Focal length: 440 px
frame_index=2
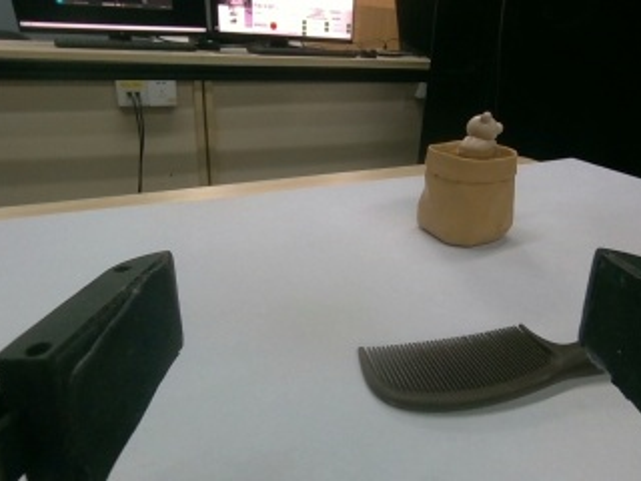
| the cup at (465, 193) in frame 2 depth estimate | 35 cm |
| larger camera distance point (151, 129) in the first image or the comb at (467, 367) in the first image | Point (151, 129) in the first image |
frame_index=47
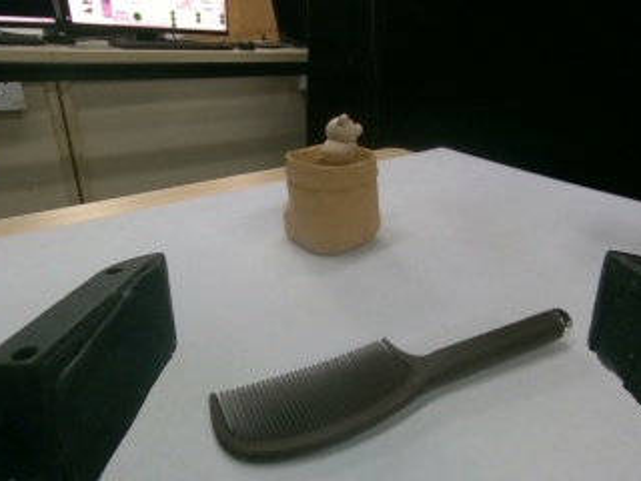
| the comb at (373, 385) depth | 22 cm |
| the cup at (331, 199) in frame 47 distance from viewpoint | 34 cm |
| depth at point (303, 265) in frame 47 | 35 cm |
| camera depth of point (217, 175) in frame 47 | 172 cm |
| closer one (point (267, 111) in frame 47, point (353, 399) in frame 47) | Point (353, 399) in frame 47 |
